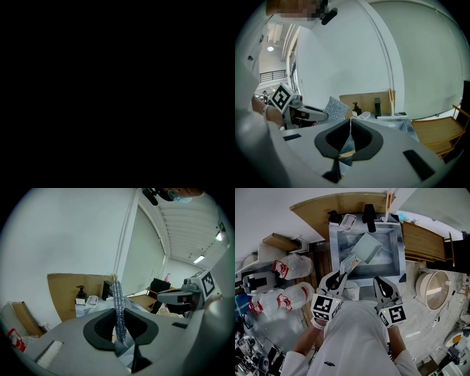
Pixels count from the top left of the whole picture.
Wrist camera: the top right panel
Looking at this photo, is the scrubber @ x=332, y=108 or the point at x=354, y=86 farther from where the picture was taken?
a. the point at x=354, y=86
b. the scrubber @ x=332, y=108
a
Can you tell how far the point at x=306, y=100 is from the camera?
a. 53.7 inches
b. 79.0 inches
a
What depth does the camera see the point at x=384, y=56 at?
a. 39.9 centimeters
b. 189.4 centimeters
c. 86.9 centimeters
a
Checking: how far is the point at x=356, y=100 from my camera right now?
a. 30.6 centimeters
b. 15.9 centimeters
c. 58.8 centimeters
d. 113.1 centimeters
c
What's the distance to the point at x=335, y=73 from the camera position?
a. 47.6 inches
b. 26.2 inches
b
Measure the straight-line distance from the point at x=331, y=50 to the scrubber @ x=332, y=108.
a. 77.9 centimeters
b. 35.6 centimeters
a
